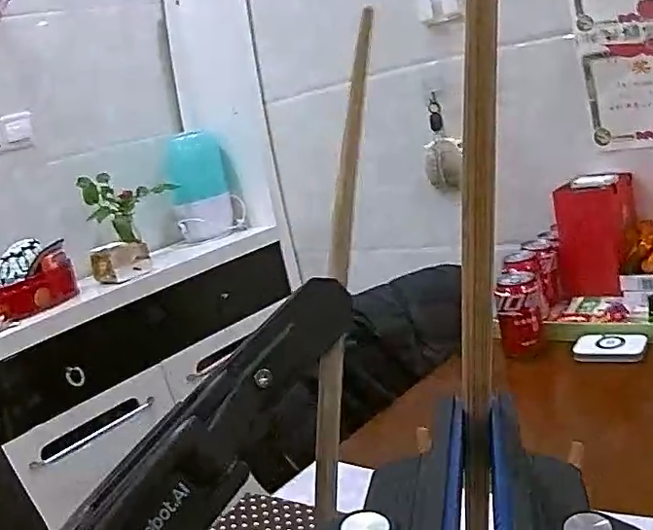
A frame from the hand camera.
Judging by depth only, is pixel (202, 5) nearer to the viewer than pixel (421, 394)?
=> no
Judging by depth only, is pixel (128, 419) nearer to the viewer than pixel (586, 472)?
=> no
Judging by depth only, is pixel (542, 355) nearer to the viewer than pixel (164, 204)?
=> yes
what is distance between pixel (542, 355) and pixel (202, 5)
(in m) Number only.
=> 1.29
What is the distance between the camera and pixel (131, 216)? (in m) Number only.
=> 1.42
